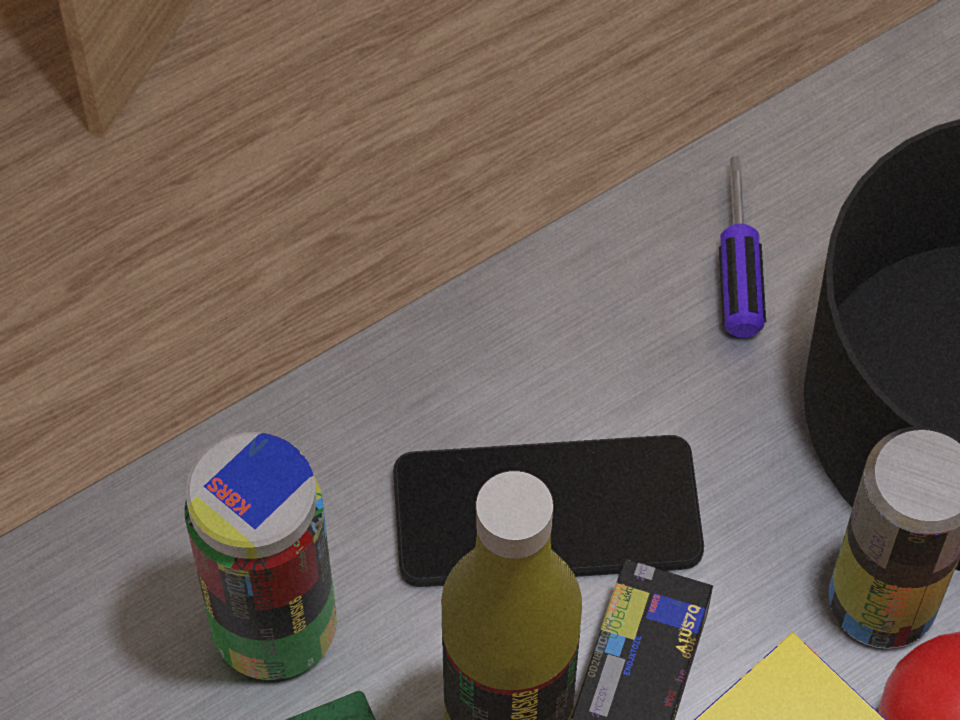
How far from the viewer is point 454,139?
207.0 centimetres

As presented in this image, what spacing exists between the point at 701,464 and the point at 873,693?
14.5 cm

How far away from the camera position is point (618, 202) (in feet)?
4.272

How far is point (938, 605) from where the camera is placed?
1.149 metres

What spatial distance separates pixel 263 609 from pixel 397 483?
0.142m

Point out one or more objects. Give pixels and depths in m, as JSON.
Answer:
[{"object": "screwdriver", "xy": [741, 268], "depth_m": 1.256}, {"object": "can", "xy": [900, 539], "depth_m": 1.071}]

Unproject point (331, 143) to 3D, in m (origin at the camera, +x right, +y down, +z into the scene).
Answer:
(-0.126, -0.184, 2.068)

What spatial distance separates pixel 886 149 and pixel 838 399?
214 millimetres

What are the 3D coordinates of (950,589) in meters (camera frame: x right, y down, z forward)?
(0.229, 0.112, 1.189)

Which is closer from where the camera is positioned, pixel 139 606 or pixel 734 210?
pixel 139 606

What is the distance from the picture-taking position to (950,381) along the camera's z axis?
1.243 m

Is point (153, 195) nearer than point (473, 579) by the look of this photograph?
No

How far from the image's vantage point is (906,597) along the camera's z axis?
44.02 inches

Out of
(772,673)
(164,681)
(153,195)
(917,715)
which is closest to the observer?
(772,673)

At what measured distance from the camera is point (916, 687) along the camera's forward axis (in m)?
1.094

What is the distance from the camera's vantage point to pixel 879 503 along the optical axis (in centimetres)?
106.6

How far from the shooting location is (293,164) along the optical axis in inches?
80.99

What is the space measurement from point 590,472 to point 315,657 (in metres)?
0.167
